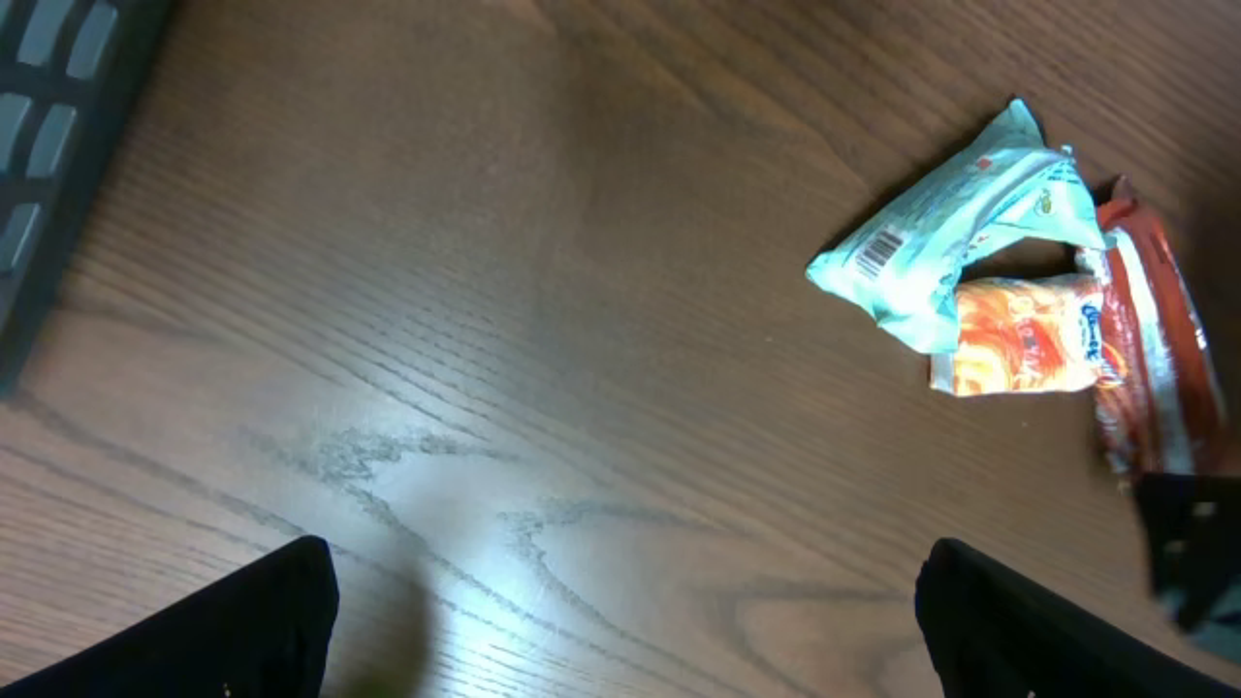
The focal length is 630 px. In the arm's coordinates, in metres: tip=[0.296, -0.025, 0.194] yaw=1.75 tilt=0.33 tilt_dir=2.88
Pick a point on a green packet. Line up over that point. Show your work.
Green packet: pixel (1005, 194)
Where the gripper would land: (559, 355)
Offset right in the picture ≈ 0.184 m
Offset up in the picture ≈ 0.073 m
Picture right, in the arm's axes = (cos(yaw), sin(yaw)) = (cos(1.75), sin(1.75)) = (-0.178, 0.984)
Picture up, in the arm's axes = (-sin(yaw), cos(yaw)) = (-0.984, -0.178)
Move = offset right × picture right + offset up × picture up = 0.184 × (-0.178, 0.984) + 0.073 × (-0.984, -0.178) = (-0.105, 0.168) m
Goal = tip + move = (0.296, -0.025) + (-0.105, 0.168) = (0.191, 0.143) m
Length of the move = √((-0.105)² + 0.168²) = 0.198 m
Lined up already (within 0.02 m)? 0.198 ≥ 0.02, so no
